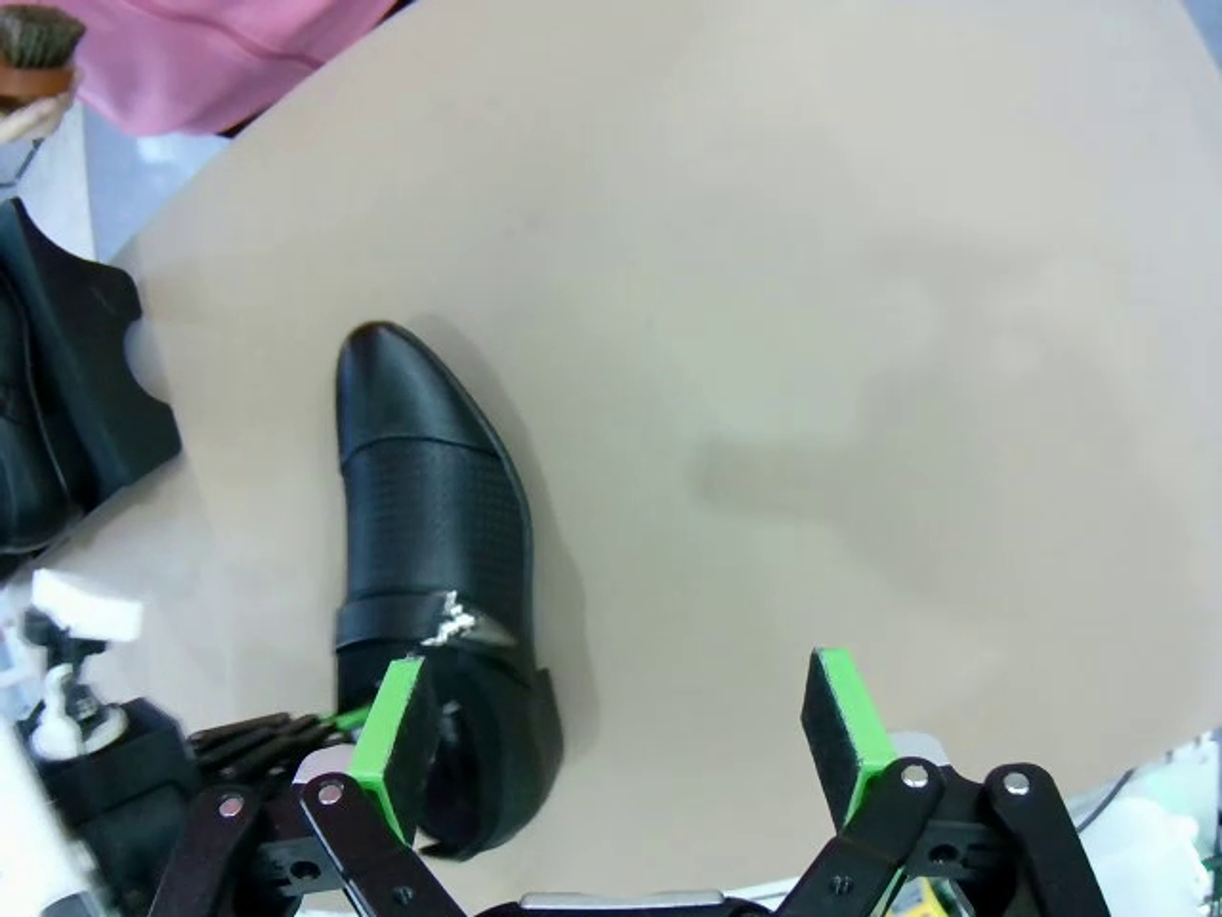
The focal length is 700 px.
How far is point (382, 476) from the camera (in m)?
0.342
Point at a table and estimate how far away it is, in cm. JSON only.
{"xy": [860, 344], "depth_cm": 32.0}
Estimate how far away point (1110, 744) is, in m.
0.302
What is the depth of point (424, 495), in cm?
33.6
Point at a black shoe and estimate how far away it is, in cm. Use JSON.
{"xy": [436, 575], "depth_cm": 32.6}
